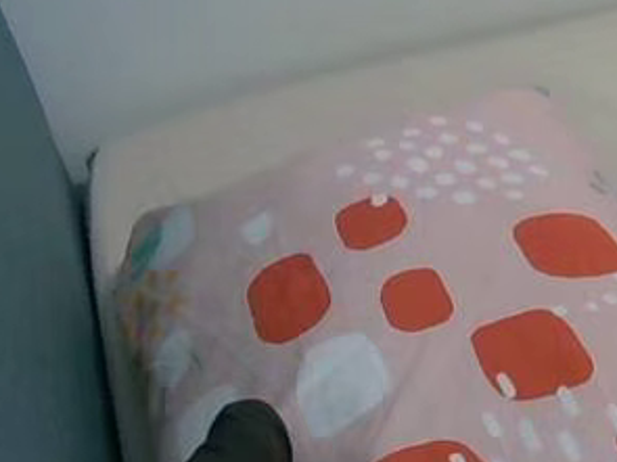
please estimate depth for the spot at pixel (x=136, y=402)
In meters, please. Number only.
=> 0.541
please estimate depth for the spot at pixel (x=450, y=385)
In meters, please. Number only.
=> 0.378
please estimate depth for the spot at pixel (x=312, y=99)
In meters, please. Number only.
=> 0.890
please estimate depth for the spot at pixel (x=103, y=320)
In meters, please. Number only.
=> 0.646
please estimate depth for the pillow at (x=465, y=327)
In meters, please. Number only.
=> 0.407
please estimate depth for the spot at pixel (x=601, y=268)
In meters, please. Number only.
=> 0.436
